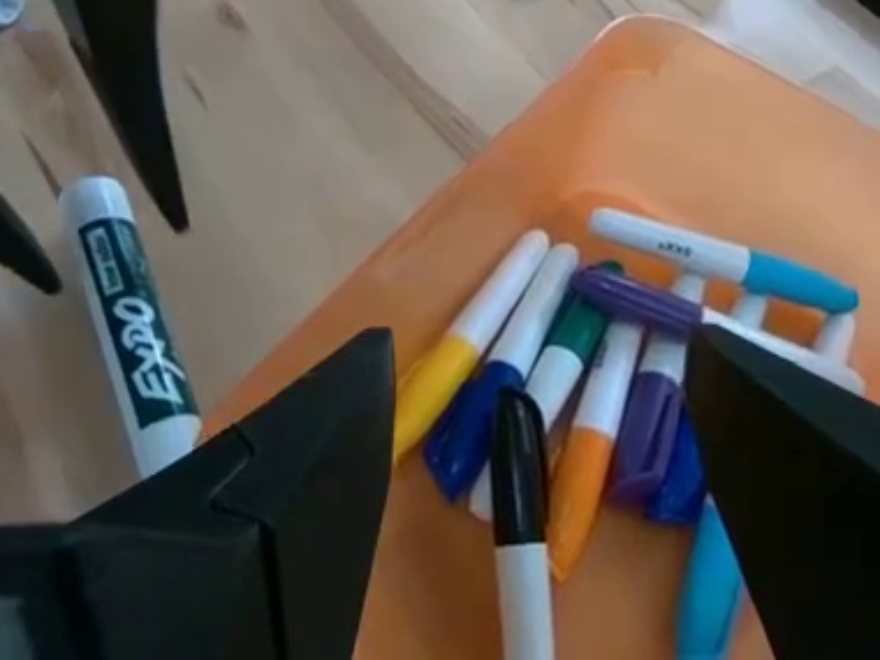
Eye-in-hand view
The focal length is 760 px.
* **required fingertip move to reach the purple marker at x=651, y=415 (cm):** right by 3.5, down by 6.1, forward by 8.2
* **vertical error from the tool axis to the orange bin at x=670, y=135, wrist view (cm):** up by 0.2
* **forward distance from the fingertips along the approach axis to the orange bin (cm):** 14.9
* **the orange bin lateral displacement from the fingertips (cm):** right by 4.9
* **the yellow highlighter at x=438, y=371 depth (from camera) (cm):** 20.5
* **hand lateral shift for the yellow highlighter at x=438, y=371 (cm):** left by 2.4
